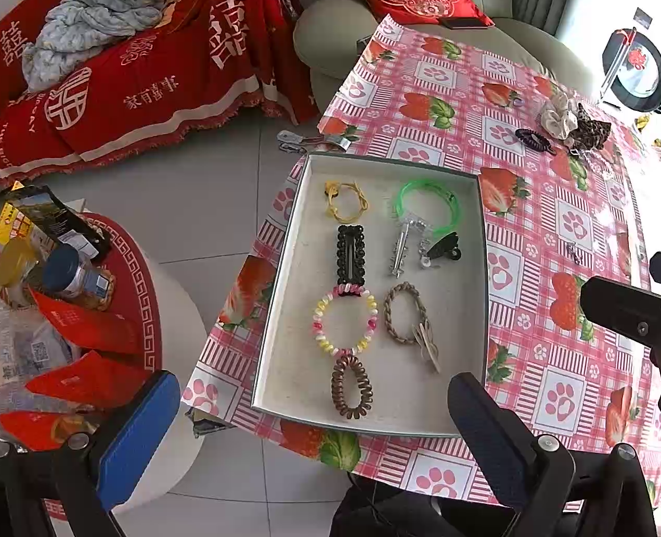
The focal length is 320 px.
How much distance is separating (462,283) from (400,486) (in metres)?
0.222

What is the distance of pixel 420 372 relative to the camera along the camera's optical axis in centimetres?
29.7

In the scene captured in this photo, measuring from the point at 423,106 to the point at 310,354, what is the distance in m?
0.407

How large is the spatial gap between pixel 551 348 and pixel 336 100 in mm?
450

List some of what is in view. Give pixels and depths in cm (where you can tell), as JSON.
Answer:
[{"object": "round side table", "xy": [137, 290], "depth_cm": 56.1}, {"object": "silver clip", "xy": [401, 251], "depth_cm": 33.9}, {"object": "red cover", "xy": [127, 55], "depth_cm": 78.2}, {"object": "shallow grey tray", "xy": [481, 290], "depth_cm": 30.7}, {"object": "spiral hair tie", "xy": [351, 386]}, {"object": "braided bracelet", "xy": [405, 313]}]

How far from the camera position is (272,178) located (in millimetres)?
1047

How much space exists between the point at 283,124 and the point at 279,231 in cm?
93.4

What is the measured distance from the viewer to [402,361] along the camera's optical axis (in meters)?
0.302

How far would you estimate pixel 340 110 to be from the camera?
0.445 metres

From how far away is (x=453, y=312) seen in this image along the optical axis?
32.0 centimetres

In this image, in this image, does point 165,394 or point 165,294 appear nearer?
point 165,394

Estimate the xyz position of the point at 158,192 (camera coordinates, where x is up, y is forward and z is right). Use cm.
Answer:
(29.0, 105.5, -63.7)

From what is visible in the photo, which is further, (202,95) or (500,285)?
(202,95)

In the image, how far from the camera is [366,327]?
0.315m

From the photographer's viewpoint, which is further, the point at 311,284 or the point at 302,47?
the point at 302,47

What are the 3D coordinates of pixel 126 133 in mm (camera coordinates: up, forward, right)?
(533, 980, -778)

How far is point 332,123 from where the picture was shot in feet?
1.426

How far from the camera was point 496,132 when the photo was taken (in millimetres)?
430
